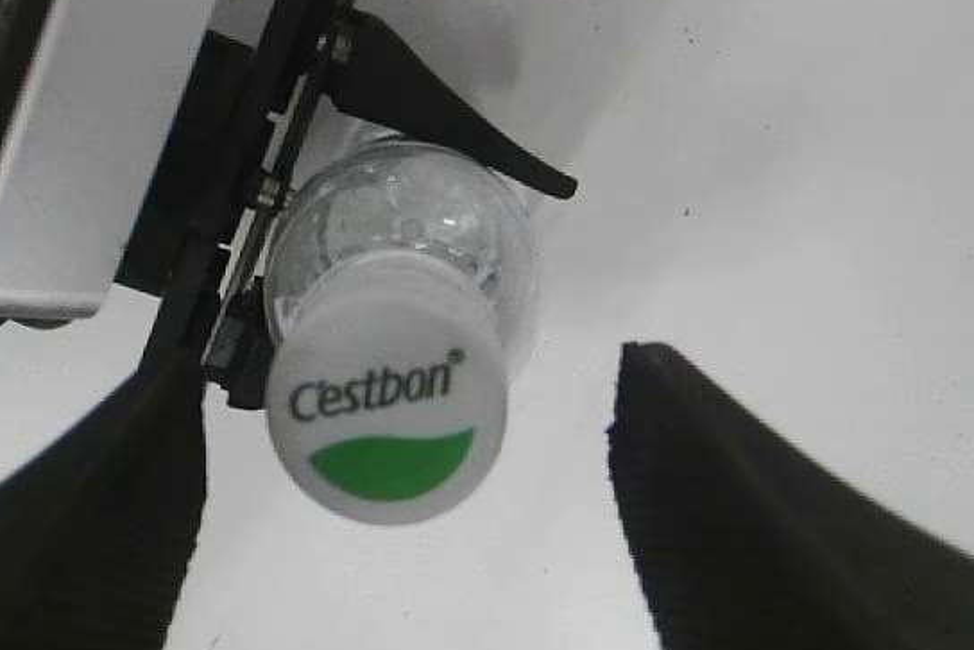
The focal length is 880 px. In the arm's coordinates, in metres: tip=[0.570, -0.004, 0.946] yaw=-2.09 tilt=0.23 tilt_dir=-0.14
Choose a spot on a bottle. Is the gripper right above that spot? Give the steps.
Bottle: at (401, 256)
Where the gripper would land: (411, 413)
Gap right in the picture ≈ -0.002 m
Gap up in the picture ≈ 0.020 m
Picture right, in the arm's axes = (cos(yaw), sin(yaw)) = (cos(-2.09), sin(-2.09)) = (-0.496, -0.868)
Picture up, in the arm's axes = (-sin(yaw), cos(yaw)) = (0.868, -0.496)
Move = gap right * picture right + gap up * picture up = -0.002 * (-0.496, -0.868) + 0.020 * (0.868, -0.496) = (0.018, -0.008) m
Goal = tip + move = (0.570, -0.004) + (0.018, -0.008) = (0.588, -0.012) m
Length of the move = sqrt(0.018^2 + (-0.008)^2) = 0.01970 m
Lined up (within 0.02 m)? 0.01970 < 0.02, so yes
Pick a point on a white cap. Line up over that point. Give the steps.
White cap: at (389, 373)
Where the gripper would land: (411, 413)
Gap right in the picture ≈ -0.002 m
Gap up in the picture ≈ 0.010 m
Picture right, in the arm's axes = (cos(yaw), sin(yaw)) = (cos(-2.09), sin(-2.09)) = (-0.496, -0.868)
Picture up, in the arm's axes = (-sin(yaw), cos(yaw)) = (0.868, -0.496)
Move = gap right * picture right + gap up * picture up = -0.002 * (-0.496, -0.868) + 0.010 * (0.868, -0.496) = (0.010, -0.003) m
Goal = tip + move = (0.570, -0.004) + (0.010, -0.003) = (0.580, -0.007) m
Length of the move = sqrt(0.010^2 + (-0.003)^2) = 0.010 m
Already lined up (within 0.02 m)? 0.010 < 0.02, so yes
